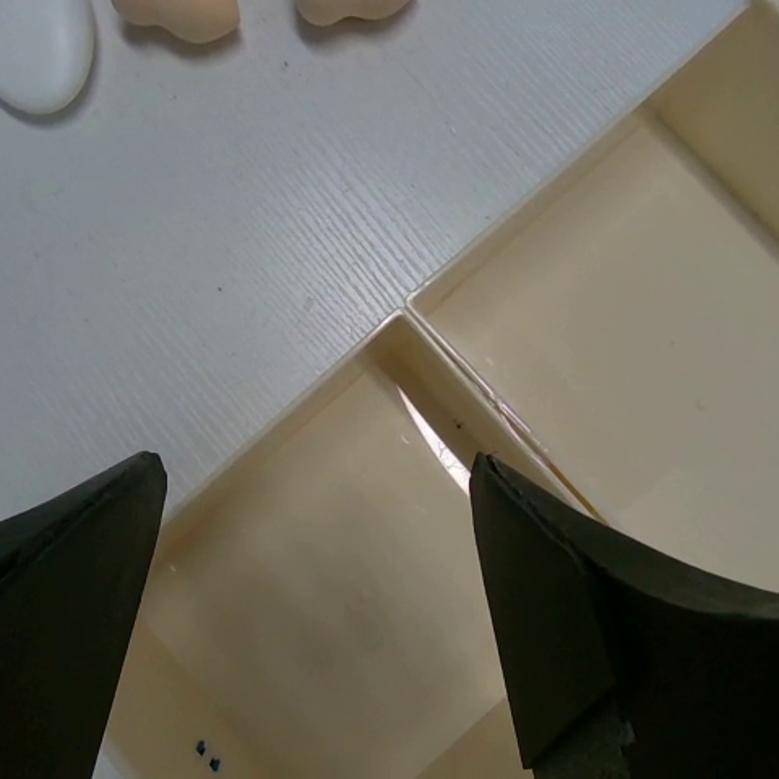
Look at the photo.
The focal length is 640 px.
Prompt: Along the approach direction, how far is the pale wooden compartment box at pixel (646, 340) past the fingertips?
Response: 0.114 m ahead.

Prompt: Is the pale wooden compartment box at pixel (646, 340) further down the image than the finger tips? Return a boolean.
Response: False.

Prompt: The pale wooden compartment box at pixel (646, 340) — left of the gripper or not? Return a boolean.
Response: false

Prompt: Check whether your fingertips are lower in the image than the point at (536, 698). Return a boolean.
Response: False.

